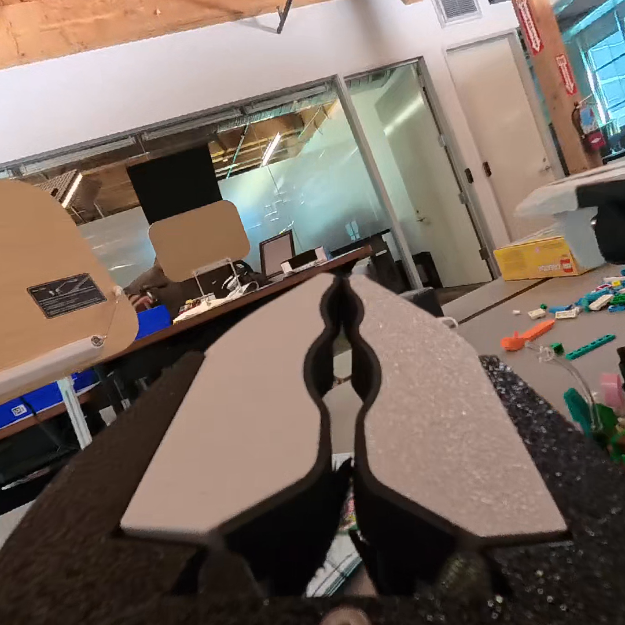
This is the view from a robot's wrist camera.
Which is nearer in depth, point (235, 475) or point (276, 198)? point (235, 475)
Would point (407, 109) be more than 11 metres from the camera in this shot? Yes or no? no
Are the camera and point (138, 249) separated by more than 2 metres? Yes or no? yes
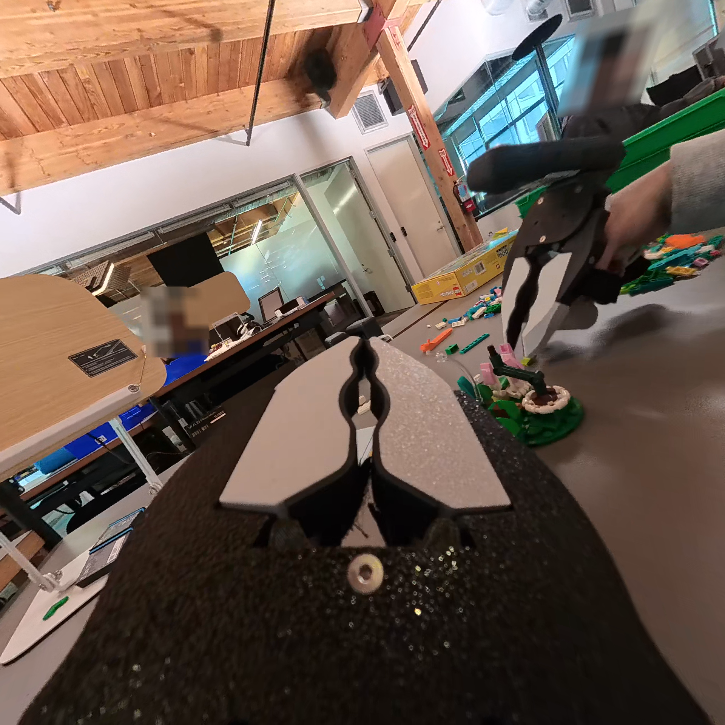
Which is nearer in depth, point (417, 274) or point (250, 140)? point (250, 140)
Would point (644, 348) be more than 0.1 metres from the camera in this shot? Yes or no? yes
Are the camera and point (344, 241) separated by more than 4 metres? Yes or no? yes
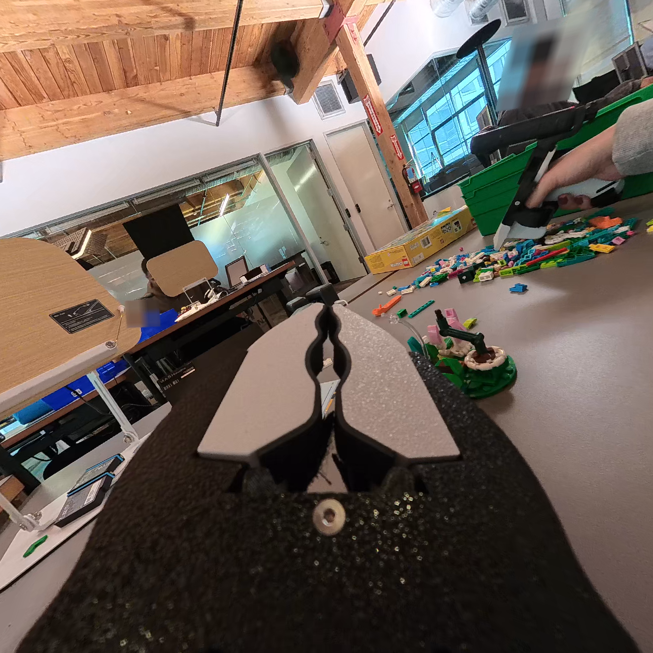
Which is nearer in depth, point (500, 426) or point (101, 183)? point (500, 426)
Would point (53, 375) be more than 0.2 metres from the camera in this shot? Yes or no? yes
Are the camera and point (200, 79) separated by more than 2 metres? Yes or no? yes
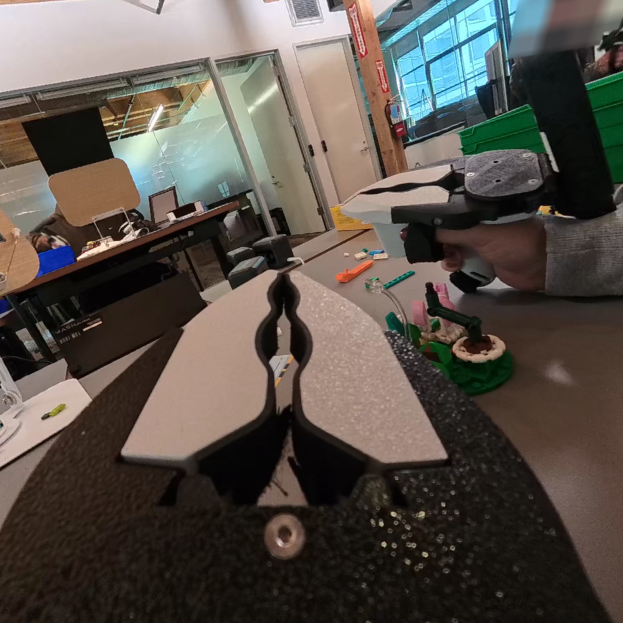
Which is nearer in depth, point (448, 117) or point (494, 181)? point (494, 181)
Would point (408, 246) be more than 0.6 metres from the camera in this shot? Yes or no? no
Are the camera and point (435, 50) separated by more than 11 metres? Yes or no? no
